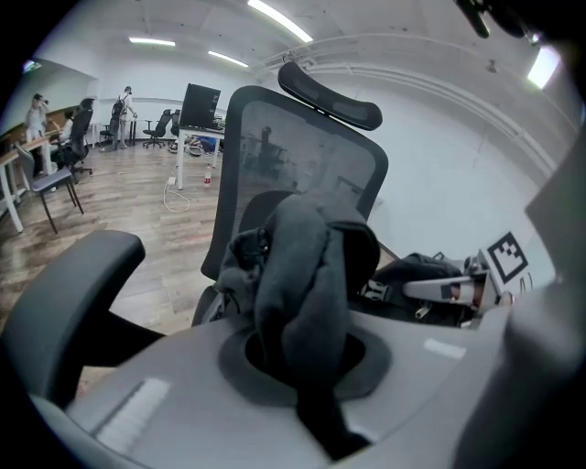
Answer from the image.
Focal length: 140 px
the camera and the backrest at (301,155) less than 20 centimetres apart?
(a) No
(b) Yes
(a)
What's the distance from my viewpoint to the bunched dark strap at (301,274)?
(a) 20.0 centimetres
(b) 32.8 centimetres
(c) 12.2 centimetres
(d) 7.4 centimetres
(d)
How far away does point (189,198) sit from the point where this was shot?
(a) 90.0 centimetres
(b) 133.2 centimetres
(b)
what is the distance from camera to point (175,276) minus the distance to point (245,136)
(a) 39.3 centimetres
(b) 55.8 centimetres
(a)
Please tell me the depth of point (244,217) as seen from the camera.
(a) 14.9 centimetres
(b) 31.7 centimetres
(b)
